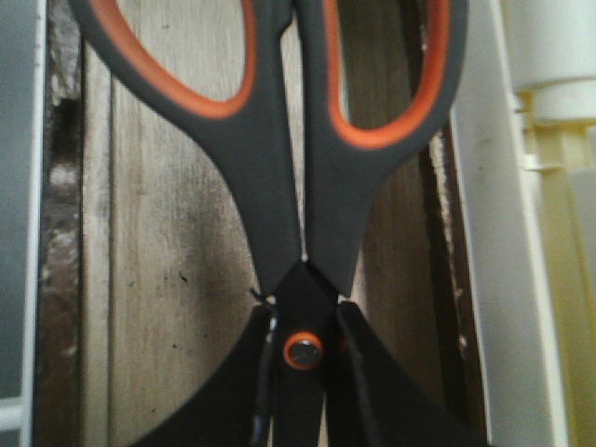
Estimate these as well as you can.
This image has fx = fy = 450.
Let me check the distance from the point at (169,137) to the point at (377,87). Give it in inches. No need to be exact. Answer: 5 inches
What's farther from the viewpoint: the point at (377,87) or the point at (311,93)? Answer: the point at (377,87)
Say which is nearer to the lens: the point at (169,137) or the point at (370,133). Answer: the point at (370,133)
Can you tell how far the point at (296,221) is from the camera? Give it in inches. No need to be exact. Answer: 4 inches
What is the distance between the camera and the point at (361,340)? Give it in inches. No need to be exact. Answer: 4 inches
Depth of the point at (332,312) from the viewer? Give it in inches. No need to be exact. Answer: 4 inches
